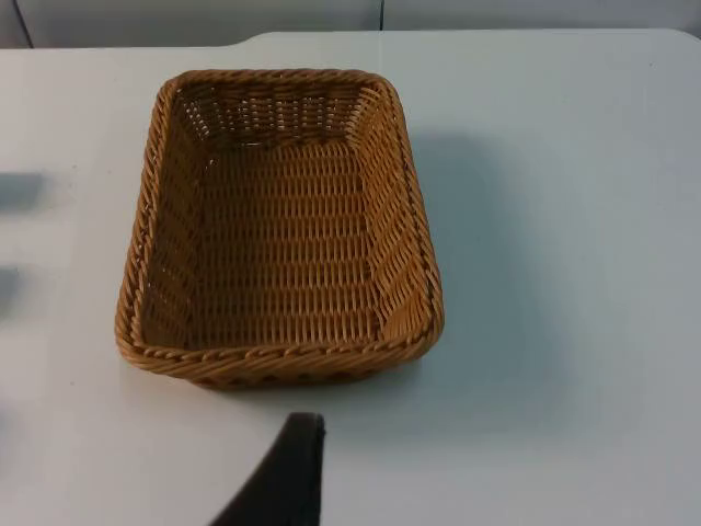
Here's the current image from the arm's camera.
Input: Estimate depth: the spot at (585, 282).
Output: 51.6 centimetres
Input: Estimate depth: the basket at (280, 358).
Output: 39.8 centimetres
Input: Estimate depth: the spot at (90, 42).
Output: 79.3 centimetres
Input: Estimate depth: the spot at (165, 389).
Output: 44.9 centimetres
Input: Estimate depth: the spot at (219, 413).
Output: 43.8 centimetres
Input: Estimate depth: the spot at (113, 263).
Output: 52.3 centimetres
